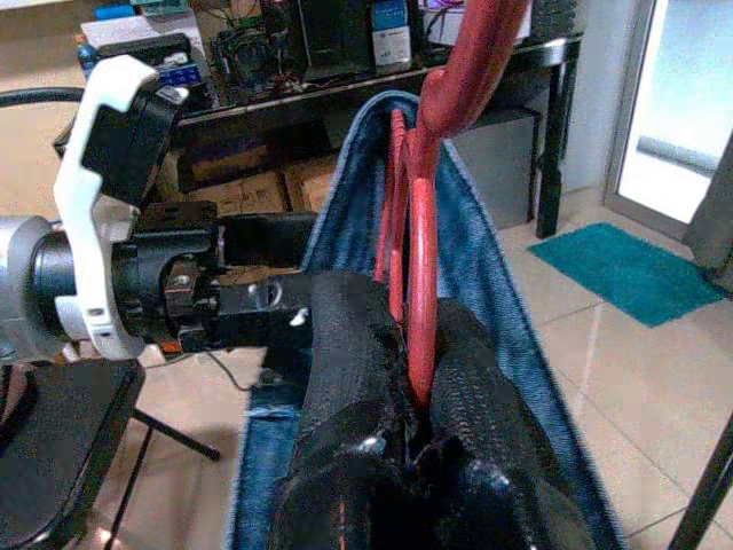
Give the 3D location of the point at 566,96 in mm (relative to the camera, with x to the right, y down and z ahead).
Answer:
(553, -475, 1260)

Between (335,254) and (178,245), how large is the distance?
61mm

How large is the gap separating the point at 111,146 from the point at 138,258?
0.138 feet

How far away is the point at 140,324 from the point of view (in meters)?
0.18

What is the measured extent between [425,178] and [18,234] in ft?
0.54

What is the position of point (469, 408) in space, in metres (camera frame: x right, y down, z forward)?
(0.014, 0.018, 0.061)

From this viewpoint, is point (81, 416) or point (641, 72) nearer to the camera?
point (81, 416)

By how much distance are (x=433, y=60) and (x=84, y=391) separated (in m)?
1.06

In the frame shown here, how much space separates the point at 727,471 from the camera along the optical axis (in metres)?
0.50

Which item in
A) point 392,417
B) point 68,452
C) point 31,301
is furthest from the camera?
point 68,452

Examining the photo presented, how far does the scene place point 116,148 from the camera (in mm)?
155

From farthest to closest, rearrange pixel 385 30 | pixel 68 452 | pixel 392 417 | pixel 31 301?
pixel 385 30, pixel 68 452, pixel 31 301, pixel 392 417

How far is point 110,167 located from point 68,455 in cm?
79.8

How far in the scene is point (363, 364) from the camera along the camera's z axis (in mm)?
66

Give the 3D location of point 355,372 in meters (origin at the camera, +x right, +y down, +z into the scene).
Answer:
(-0.001, 0.015, 0.064)

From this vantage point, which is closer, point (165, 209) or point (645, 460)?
point (165, 209)

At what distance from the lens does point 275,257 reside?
20.7cm

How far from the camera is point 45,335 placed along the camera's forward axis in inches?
7.07

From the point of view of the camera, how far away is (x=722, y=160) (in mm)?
1021

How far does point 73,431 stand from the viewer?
78.9 cm

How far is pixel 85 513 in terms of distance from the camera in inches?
28.26

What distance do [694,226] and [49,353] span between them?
4.268ft
